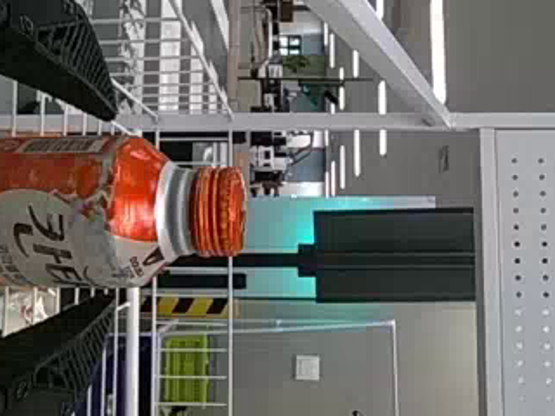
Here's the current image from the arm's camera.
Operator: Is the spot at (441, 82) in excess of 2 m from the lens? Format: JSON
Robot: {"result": true}
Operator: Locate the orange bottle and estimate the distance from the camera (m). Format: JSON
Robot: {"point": [58, 207], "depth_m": 0.13}
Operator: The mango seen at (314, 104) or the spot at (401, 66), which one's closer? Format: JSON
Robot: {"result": null}
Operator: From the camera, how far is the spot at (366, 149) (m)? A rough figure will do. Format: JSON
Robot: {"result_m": 7.08}
